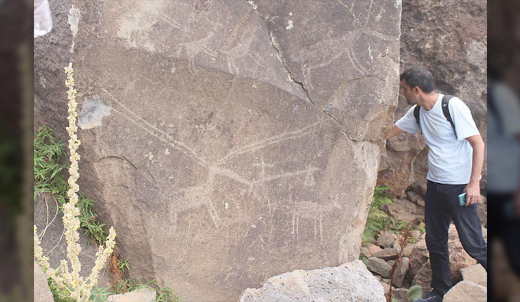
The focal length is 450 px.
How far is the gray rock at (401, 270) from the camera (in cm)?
373.4
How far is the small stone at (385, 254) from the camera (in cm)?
395.5
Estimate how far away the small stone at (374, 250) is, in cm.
412.1
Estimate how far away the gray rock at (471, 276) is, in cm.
336.7
